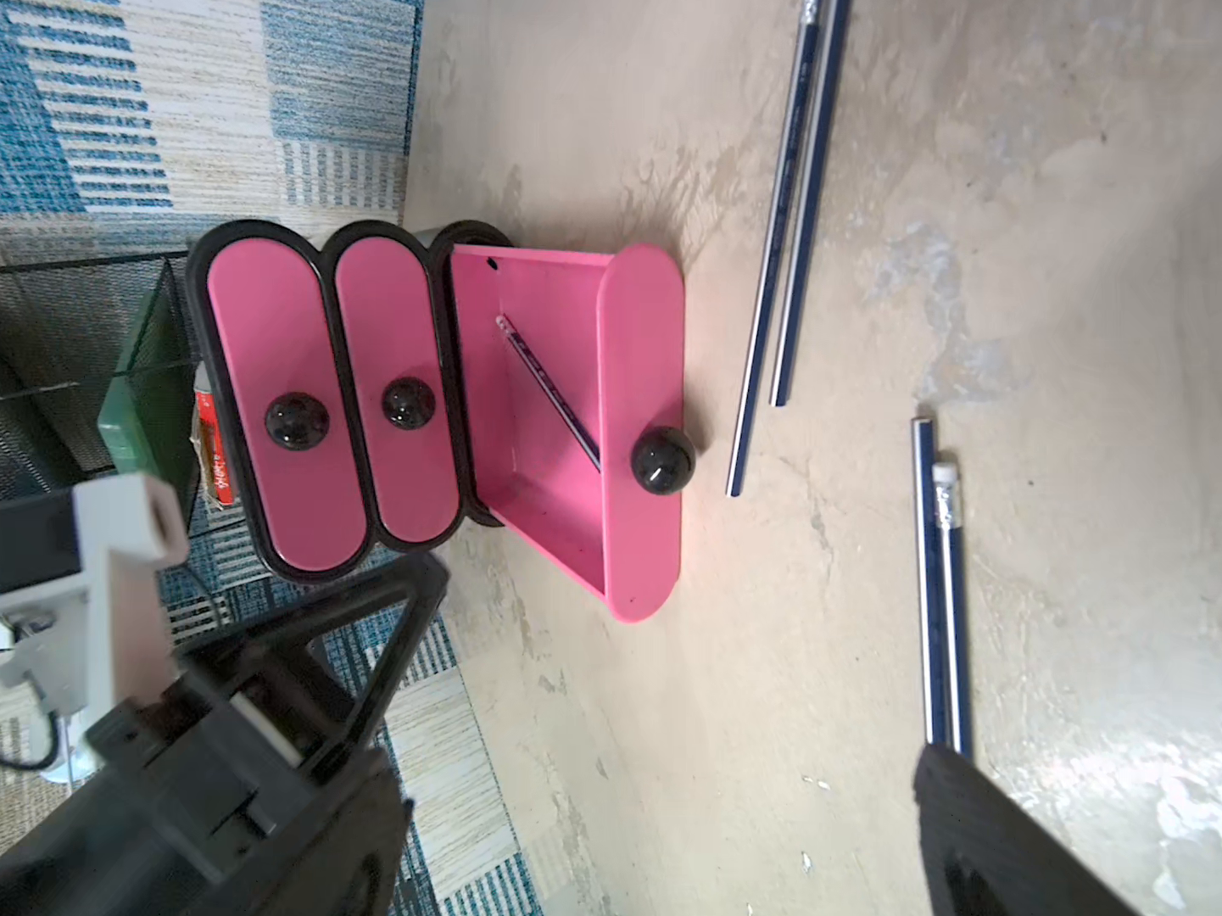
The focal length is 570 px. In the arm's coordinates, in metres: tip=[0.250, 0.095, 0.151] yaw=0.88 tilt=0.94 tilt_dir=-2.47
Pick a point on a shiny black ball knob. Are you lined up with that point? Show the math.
Shiny black ball knob: pixel (663, 454)
Where the gripper would land if it went straight down: (1028, 556)
Offset right in the image ~ -0.141 m
Offset up in the image ~ 0.003 m
Image right, in the arm's axes = (cos(yaw), sin(yaw)) = (cos(0.88), sin(0.88)) = (0.637, 0.771)
Image up, in the arm's axes = (-sin(yaw), cos(yaw)) = (-0.771, 0.637)
Move = offset right * image right + offset up * image up = -0.141 * (0.637, 0.771) + 0.003 * (-0.771, 0.637) = (-0.092, -0.107) m
Goal = tip + move = (0.250, 0.095) + (-0.092, -0.107) = (0.158, -0.012) m
Length of the move = sqrt((-0.092)**2 + (-0.107)**2) = 0.141 m
Lined up (within 0.02 m)? 0.141 >= 0.02, so no
